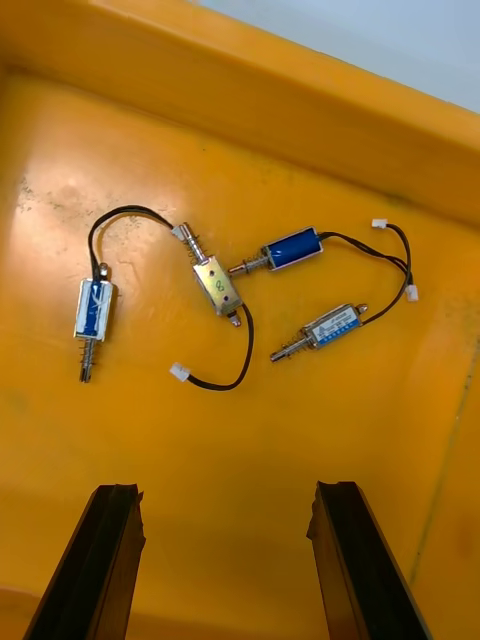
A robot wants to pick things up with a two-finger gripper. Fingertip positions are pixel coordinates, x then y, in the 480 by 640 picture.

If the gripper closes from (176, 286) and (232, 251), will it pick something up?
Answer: Yes

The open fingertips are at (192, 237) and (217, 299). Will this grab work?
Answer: No

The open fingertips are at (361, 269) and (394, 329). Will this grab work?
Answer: No

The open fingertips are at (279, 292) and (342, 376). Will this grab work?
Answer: Yes

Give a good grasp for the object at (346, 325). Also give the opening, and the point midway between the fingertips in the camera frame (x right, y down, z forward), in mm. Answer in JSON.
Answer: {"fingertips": [[294, 308], [326, 362]], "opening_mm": 36, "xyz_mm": [45, 14, 221]}

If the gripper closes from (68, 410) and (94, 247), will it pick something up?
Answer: Yes

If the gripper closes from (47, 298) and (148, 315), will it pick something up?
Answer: Yes

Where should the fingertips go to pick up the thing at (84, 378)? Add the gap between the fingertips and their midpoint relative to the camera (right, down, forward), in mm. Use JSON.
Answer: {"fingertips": [[57, 326], [130, 337]], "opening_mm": 38, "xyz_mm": [-72, 11, 207]}

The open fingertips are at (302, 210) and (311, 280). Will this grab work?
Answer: Yes

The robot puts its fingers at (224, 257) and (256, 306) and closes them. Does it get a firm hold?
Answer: No

